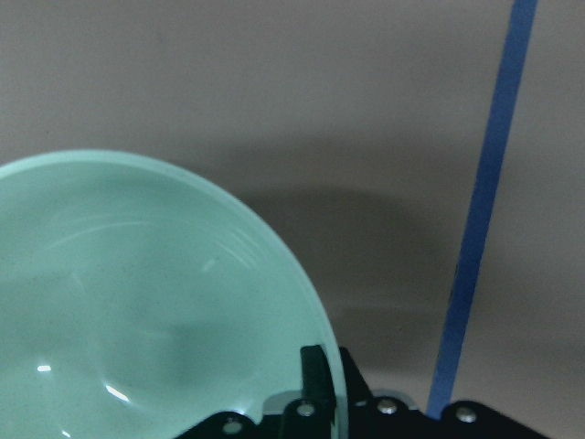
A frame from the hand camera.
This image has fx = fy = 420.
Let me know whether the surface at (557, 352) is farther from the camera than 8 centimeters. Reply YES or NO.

YES

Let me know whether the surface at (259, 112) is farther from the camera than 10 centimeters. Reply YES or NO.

YES

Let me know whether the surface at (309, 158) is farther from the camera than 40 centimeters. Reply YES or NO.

NO

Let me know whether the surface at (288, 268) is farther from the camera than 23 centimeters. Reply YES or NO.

NO

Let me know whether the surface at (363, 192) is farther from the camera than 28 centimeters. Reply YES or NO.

NO

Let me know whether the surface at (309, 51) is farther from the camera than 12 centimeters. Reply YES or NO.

YES

